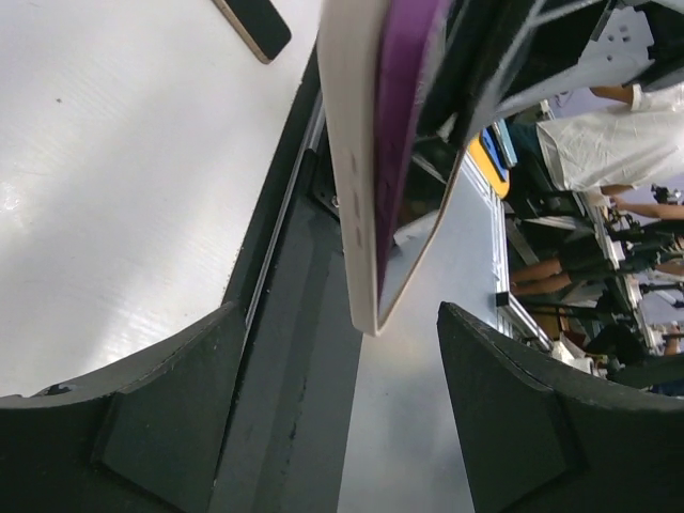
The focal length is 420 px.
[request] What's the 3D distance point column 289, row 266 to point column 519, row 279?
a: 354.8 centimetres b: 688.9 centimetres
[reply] a: 354.8 centimetres
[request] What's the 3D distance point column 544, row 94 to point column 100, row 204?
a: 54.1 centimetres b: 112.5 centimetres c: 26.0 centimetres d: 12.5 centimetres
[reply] c: 26.0 centimetres
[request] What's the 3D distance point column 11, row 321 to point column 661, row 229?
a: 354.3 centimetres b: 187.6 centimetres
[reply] a: 354.3 centimetres
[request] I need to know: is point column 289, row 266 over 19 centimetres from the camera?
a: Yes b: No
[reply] a: Yes
